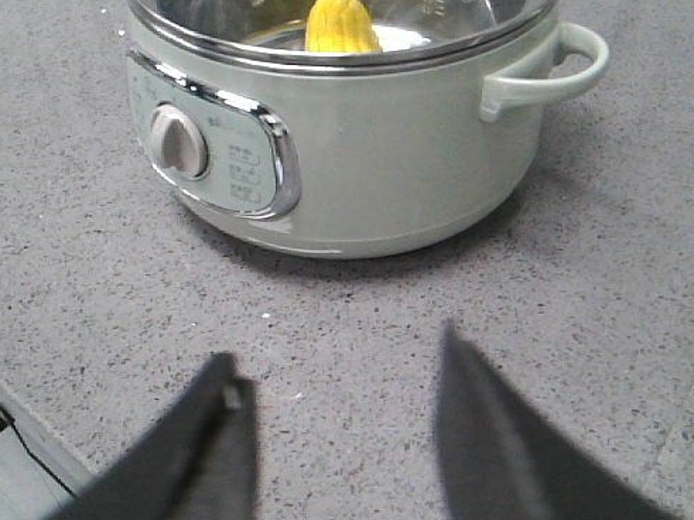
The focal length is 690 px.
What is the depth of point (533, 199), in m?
0.45
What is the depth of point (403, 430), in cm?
32.6
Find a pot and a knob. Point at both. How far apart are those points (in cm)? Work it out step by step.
Pot: at (320, 154), depth ≈ 32.7 cm
Knob: at (178, 147), depth ≈ 34.9 cm
Offset across the image ≈ 7.1 cm
Depth offset = 34.9 − 32.7 = 2.2 cm
Total distance = √(offset across the image² + depth offset²) = √(7.1² + 2.2²) = 7.4 cm
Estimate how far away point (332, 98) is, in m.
0.31
